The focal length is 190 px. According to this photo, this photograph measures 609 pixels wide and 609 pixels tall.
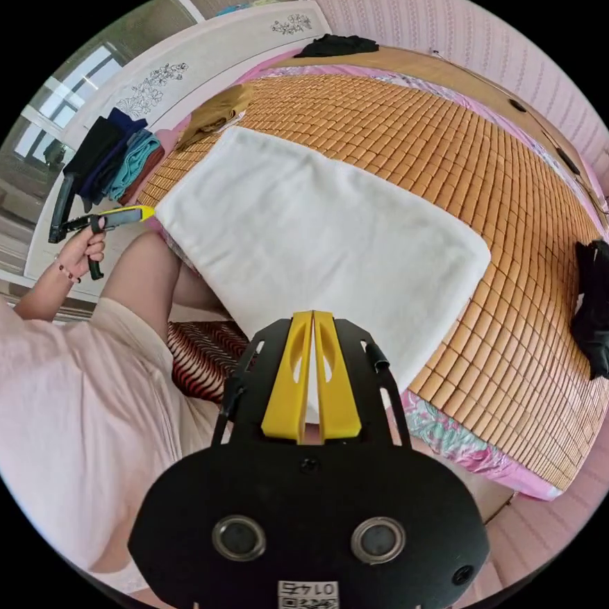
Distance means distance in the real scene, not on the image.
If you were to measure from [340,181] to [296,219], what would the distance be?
0.291 ft

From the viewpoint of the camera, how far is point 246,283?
26.8cm

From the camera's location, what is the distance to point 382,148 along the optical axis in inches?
12.93

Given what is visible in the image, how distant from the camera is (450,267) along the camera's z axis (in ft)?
0.635

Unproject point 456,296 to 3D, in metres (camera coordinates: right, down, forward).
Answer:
(0.179, -0.011, 0.188)

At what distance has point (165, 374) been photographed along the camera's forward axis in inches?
12.06

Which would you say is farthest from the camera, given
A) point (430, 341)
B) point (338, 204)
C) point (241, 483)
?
point (338, 204)

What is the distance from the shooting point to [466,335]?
0.747 ft

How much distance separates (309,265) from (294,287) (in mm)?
34

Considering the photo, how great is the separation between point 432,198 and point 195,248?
434 millimetres

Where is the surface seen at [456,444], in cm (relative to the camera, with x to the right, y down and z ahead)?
(25.2, 23.1, 21.0)

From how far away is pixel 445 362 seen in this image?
23.0cm

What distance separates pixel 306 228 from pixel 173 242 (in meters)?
0.414

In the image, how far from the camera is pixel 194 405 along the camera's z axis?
29.8cm

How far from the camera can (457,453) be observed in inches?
8.20

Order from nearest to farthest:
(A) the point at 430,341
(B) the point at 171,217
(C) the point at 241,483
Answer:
1. (C) the point at 241,483
2. (A) the point at 430,341
3. (B) the point at 171,217

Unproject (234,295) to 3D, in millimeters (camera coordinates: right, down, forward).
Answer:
(-101, -13, 270)

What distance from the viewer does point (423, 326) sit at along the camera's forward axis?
19.6 centimetres

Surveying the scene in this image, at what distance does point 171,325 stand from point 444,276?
1.769 feet

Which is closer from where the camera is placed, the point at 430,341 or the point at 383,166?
the point at 430,341

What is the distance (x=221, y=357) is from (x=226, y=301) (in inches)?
6.41

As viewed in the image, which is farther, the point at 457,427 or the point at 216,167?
the point at 216,167

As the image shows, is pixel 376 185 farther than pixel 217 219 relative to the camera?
No
